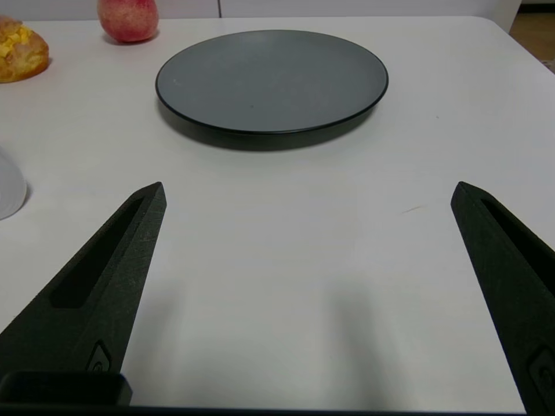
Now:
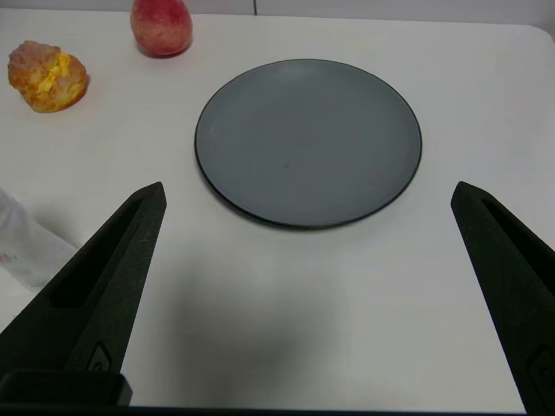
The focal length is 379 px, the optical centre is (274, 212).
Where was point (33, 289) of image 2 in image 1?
out of view
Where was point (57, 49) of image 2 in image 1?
[19, 22]
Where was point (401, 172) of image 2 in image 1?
[371, 97]
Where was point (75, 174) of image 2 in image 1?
[24, 124]
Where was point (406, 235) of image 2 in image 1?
[384, 152]
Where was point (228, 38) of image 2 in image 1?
[194, 32]
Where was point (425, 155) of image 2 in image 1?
[394, 96]
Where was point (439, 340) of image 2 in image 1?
[435, 234]
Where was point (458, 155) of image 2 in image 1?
[426, 95]
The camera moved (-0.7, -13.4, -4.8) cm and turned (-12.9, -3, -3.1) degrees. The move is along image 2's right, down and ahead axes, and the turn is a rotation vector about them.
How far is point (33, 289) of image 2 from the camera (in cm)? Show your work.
In image 1: out of view, so can't triangulate
Estimated depth ~ 29.3 cm
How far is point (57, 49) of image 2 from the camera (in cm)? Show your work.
In image 1: (19, 22)
Lens distortion: small
With the camera's turn undone = (19, 22) rotated by (12.9, 3, 3.1) degrees = (24, -107)
Shift in y = -107 - 49 = -156 px
Pixels from centre = -107 - 212 = -319 px
Depth = (focal length * move down - pixels from centre * move ahead) / shift = (379 * (-13.4) - (-319) * (-4.8)) / (-156) = (-5078.6 - 1531.2) / (-156) = -6609.8 / (-156) = 42.4 cm
